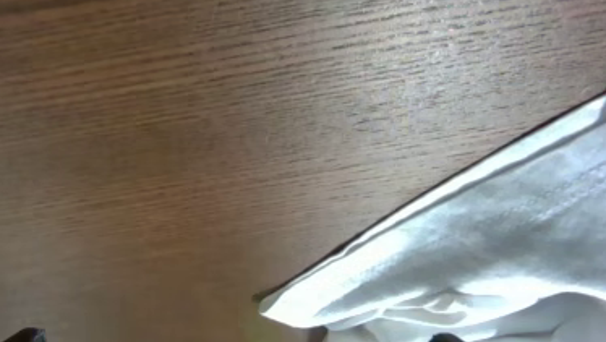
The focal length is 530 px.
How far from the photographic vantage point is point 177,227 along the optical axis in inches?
7.13

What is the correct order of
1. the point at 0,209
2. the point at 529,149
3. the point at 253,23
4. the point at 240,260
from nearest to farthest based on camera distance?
the point at 253,23, the point at 0,209, the point at 529,149, the point at 240,260

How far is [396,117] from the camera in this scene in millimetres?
162

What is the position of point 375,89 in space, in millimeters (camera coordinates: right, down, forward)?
(20, -23, 152)

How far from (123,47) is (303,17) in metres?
0.045

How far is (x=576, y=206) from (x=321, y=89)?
100 mm

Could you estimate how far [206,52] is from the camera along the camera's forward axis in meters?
0.131

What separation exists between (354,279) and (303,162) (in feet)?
0.238

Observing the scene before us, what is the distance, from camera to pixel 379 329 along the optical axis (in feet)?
0.787

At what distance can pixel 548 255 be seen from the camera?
191mm

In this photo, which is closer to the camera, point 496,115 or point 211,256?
point 496,115

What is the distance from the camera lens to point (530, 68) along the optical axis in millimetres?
158

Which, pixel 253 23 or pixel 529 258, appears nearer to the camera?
pixel 253 23

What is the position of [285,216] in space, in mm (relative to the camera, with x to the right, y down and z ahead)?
(-7, 16, 188)

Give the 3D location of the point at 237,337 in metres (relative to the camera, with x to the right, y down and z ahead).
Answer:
(-0.032, 0.080, 0.252)

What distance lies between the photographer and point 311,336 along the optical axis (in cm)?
26.5

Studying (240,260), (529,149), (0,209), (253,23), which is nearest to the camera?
(253,23)

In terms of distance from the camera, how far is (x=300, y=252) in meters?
0.207

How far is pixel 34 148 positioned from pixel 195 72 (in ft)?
0.173

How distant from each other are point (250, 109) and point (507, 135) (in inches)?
3.38

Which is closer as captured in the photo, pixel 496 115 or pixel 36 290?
pixel 496 115

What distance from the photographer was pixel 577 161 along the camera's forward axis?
18.1 cm
